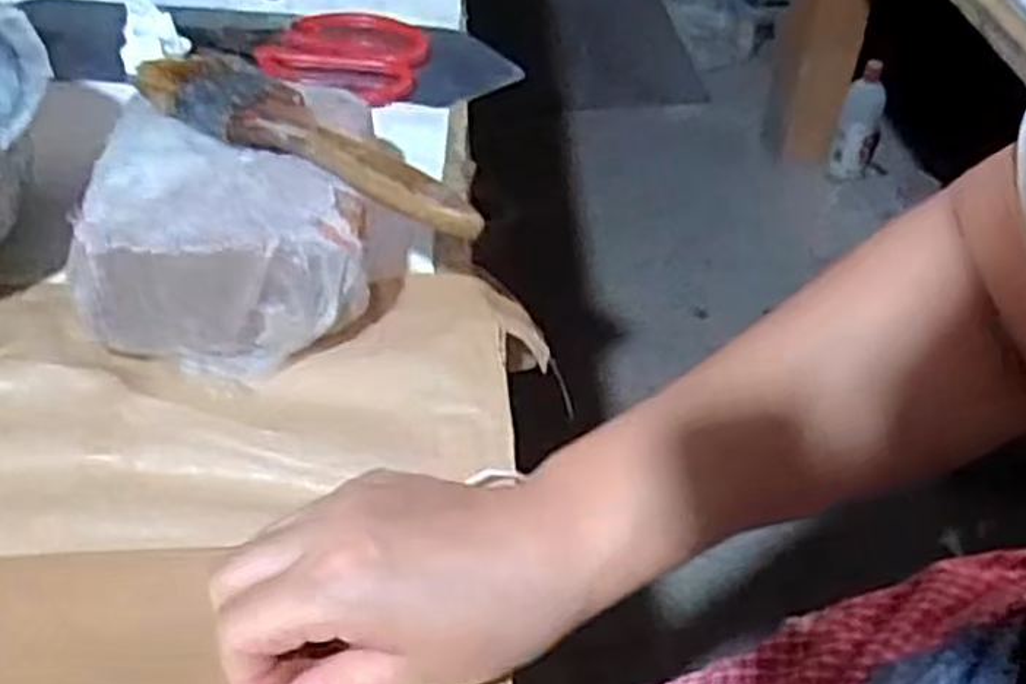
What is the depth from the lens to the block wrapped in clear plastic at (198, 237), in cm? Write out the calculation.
Opposite edges: (79, 204), (360, 316)
Actual size across the line of sight: about 13.2 cm
Size in pixels = sqrt((360 - 79)^2 + (316 - 204)^2) = 302 px
Focal length: about 1030 px
Depth = focal length * actual size / size in pixels = 1030 * 13.2 / 302 = 45.0 cm
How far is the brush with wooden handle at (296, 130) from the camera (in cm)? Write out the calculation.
Opposite edges: (142, 62), (484, 222)
Actual size across the line of sight: about 16.3 cm
Size in pixels = sqrt((484 - 142)^2 + (222 - 62)^2) = 378 px
Depth = focal length * actual size / size in pixels = 1030 * 16.3 / 378 = 44.4 cm
